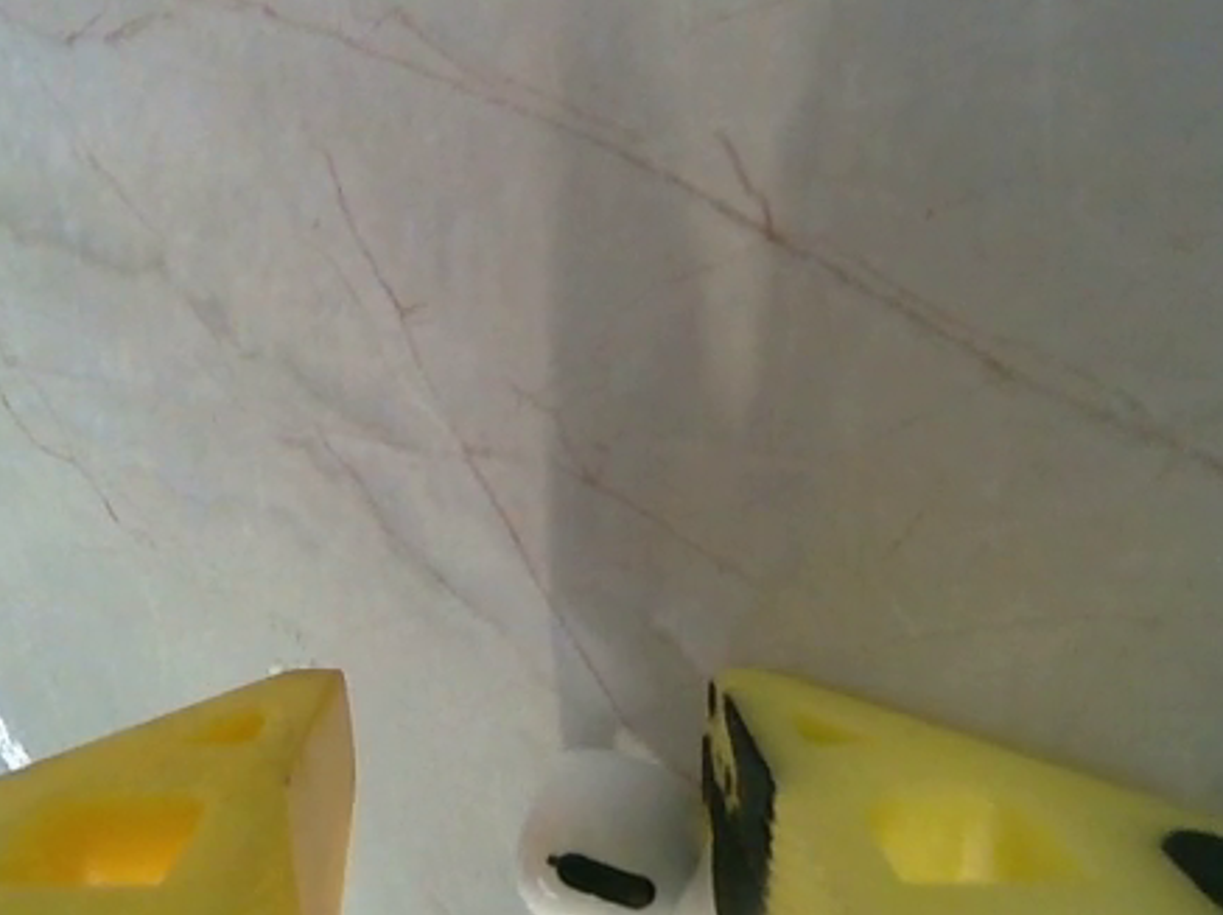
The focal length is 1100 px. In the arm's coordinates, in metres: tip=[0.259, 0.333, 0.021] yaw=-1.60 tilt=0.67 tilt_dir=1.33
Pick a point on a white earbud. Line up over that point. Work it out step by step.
White earbud: pixel (608, 871)
Spot straight below the gripper: (600, 664)
Gap right in the image: about 0.006 m
Gap up in the image: about -0.015 m
Image right, in the arm's axes = (cos(yaw), sin(yaw)) = (cos(-1.60), sin(-1.60)) = (-0.029, -1.000)
Image up, in the arm's axes = (-sin(yaw), cos(yaw)) = (1.000, -0.029)
Move = gap right * image right + gap up * image up = 0.006 * (-0.029, -1.000) + (-0.015) * (1.000, -0.029) = (-0.015, -0.006) m
Goal = tip + move = (0.259, 0.333) + (-0.015, -0.006) = (0.244, 0.327) m
Distance to move = sqrt((-0.015)^2 + (-0.006)^2) = 0.016 m
Lined up before moving (within 0.02 m)? 0.016 < 0.02, so yes
